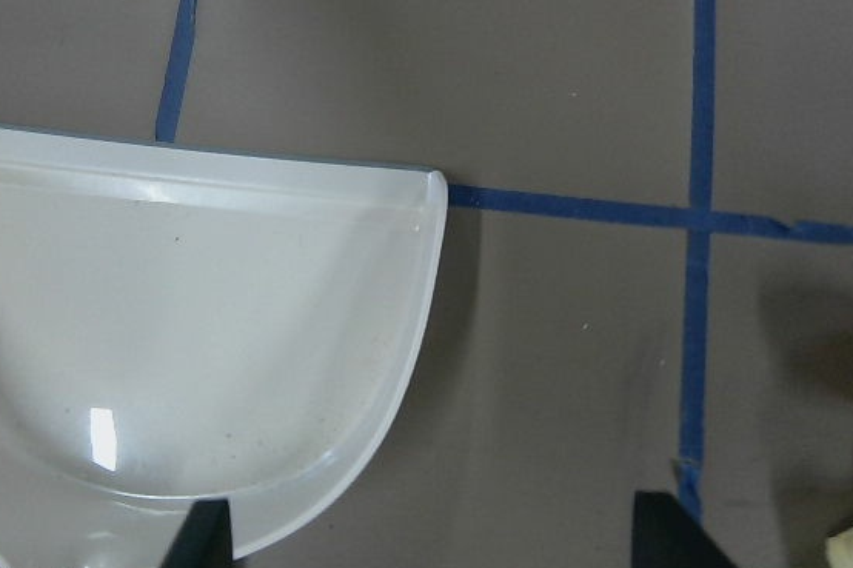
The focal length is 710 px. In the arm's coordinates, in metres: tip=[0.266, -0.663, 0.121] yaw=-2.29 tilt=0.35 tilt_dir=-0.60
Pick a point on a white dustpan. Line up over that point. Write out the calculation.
White dustpan: pixel (130, 331)
Going straight down, the gripper lands at: (422, 488)
Offset right in the image ~ -0.117 m
Offset up in the image ~ 0.064 m
Image right, in the arm's axes = (cos(yaw), sin(yaw)) = (cos(-2.29), sin(-2.29)) = (-0.659, -0.752)
Image up, in the arm's axes = (-sin(yaw), cos(yaw)) = (0.752, -0.659)
Move = offset right * image right + offset up * image up = -0.117 * (-0.659, -0.752) + 0.064 * (0.752, -0.659) = (0.125, 0.046) m
New position = tip + move = (0.266, -0.663) + (0.125, 0.046) = (0.391, -0.617) m
Distance to move = sqrt(0.125**2 + 0.046**2) = 0.133 m
Lined up before moving (within 0.02 m)? 0.133 >= 0.02, so no
